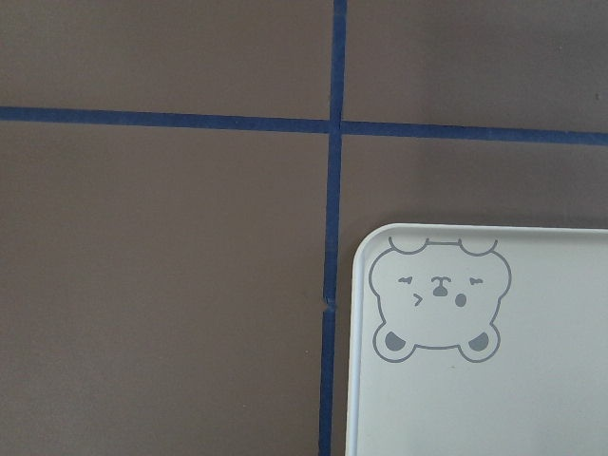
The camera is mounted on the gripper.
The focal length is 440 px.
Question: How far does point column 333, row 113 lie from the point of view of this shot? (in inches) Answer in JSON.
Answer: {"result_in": 13.0}

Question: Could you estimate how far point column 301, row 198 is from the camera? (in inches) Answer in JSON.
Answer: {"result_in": 13.2}

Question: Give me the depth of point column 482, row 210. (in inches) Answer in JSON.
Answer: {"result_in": 13.6}

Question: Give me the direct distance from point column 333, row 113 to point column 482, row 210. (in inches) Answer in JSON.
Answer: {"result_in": 5.4}

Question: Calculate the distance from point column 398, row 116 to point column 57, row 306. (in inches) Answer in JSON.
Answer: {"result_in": 11.5}

